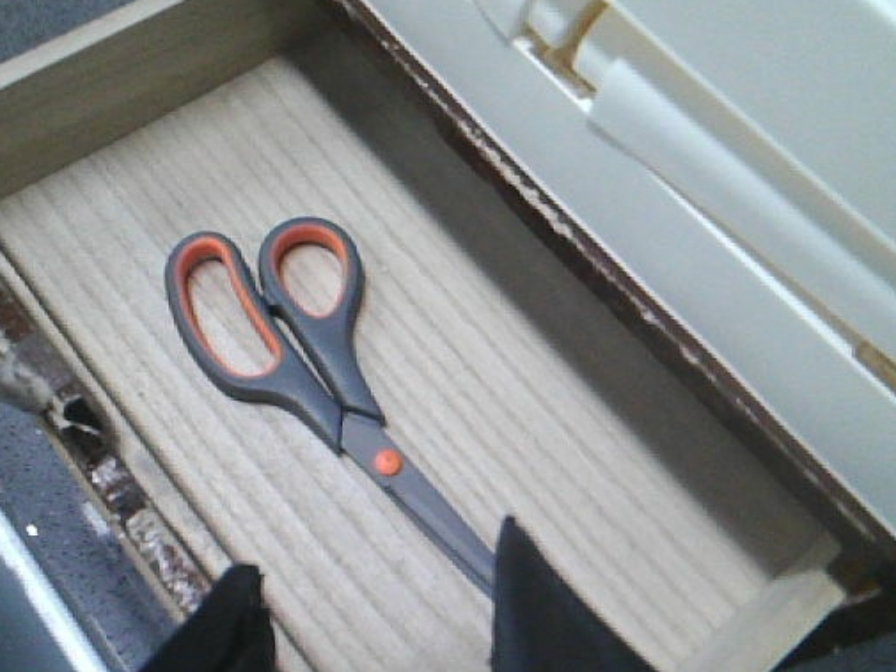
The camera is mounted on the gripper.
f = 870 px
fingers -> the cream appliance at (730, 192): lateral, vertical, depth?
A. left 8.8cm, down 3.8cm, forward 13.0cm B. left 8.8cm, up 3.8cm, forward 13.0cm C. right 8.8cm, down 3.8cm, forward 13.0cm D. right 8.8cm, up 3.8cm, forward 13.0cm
D
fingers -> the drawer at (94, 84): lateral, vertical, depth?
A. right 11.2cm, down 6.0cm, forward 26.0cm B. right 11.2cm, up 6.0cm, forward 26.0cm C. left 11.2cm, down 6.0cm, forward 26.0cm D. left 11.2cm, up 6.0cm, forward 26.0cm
D
